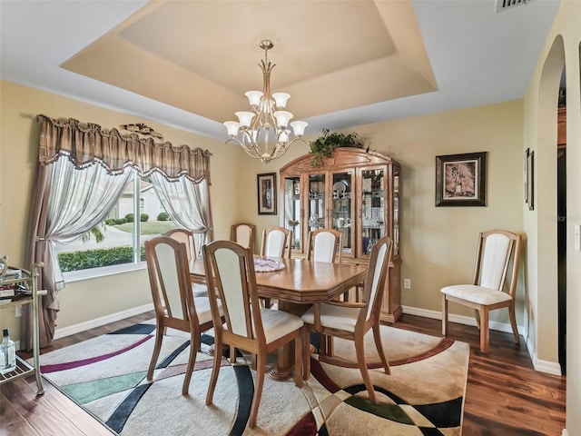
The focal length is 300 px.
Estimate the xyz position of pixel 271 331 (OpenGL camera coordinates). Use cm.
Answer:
(-12, -73, -192)

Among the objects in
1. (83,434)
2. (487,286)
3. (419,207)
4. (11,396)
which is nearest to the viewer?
(83,434)

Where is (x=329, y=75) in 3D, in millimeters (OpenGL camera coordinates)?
(419, 1508, -3172)

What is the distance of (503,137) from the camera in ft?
10.3

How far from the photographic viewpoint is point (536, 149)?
2389 millimetres

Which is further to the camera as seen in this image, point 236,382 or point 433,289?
point 433,289

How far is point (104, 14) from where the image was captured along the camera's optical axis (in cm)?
181

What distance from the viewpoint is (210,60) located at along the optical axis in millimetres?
2855

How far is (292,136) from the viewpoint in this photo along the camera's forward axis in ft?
14.9

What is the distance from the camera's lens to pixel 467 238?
11.0 ft

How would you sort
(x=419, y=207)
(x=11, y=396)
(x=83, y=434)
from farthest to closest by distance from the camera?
(x=419, y=207) > (x=11, y=396) > (x=83, y=434)

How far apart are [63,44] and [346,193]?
117 inches

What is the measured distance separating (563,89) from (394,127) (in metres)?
1.58

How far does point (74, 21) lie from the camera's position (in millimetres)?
1871

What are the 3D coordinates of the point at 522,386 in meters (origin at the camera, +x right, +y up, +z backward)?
(1.66, -1.20, -2.13)

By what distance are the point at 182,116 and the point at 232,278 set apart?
260 cm

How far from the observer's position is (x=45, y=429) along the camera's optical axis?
1.74 meters

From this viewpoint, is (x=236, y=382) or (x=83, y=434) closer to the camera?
(x=83, y=434)

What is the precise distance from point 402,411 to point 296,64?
2.99 m

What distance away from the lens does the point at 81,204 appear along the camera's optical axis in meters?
3.14

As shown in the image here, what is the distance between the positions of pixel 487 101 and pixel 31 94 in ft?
14.7

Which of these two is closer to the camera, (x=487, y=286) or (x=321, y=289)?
(x=321, y=289)

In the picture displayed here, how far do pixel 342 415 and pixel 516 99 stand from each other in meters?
3.38
